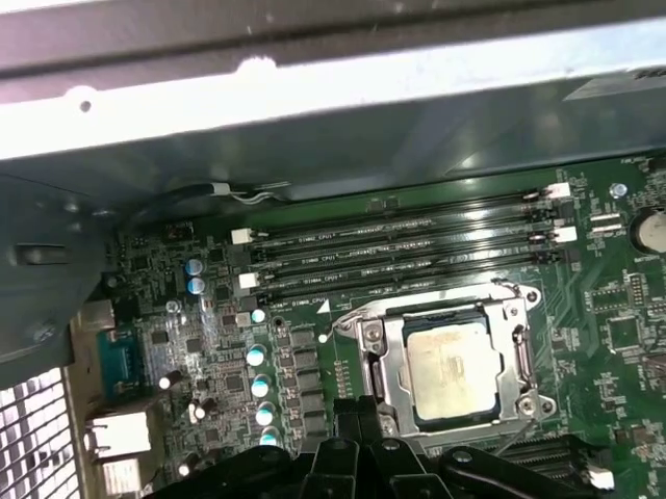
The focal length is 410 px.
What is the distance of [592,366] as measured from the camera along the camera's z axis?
0.676 ft

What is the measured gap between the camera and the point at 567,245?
8.03 inches

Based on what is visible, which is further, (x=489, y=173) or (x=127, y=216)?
(x=489, y=173)

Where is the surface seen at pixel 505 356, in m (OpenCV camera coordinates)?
(0.084, 0.049, 0.198)

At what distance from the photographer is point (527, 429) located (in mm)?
203

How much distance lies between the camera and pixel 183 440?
0.662ft

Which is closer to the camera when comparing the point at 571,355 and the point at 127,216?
the point at 127,216

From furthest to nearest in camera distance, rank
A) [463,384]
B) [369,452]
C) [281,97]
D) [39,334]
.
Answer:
[463,384], [39,334], [369,452], [281,97]

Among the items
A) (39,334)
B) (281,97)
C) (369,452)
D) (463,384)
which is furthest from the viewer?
(463,384)

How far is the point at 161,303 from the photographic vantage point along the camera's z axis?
202 mm

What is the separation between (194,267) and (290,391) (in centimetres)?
7.6

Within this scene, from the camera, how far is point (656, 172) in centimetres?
20.7

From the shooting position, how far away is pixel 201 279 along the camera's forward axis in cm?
20.1

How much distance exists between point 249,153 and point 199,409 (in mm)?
129

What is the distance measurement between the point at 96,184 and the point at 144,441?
0.371 ft

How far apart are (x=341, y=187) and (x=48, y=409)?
0.485ft

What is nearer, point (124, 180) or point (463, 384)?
point (124, 180)

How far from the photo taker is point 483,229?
203mm

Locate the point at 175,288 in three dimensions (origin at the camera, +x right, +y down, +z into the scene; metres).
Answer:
(-0.076, 0.017, 0.202)

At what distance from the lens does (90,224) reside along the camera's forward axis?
0.147 metres

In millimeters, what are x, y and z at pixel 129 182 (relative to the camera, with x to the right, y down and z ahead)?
(-62, -22, 126)

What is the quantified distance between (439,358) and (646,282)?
115 mm

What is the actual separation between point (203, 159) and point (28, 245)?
0.056 meters
